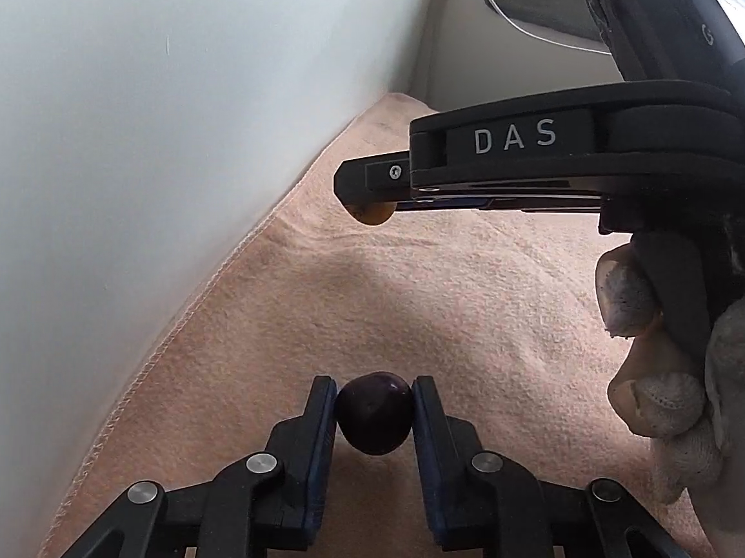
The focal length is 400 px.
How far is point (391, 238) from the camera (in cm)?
20.9
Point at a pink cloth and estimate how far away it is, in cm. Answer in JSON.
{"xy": [447, 321], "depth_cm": 17.5}
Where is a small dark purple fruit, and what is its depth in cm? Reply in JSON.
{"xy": [374, 420], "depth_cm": 11.0}
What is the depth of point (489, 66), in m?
0.429
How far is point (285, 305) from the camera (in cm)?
16.3
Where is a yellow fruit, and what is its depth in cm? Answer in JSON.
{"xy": [376, 214], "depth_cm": 17.6}
